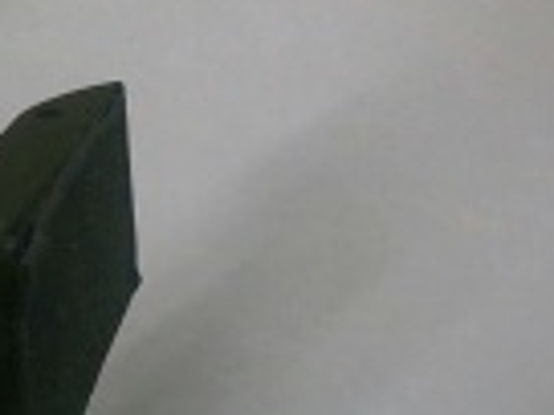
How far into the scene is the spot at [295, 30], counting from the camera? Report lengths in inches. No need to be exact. Its depth is about 7 in.
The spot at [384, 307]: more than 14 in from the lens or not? No.
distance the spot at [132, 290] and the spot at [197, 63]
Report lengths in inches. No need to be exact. About 3 in, straight-line.
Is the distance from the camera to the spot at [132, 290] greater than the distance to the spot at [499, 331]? No.
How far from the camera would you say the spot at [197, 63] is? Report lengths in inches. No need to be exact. About 7 in from the camera.
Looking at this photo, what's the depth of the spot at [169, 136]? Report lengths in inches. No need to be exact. The spot at [169, 136] sits about 6 in away.
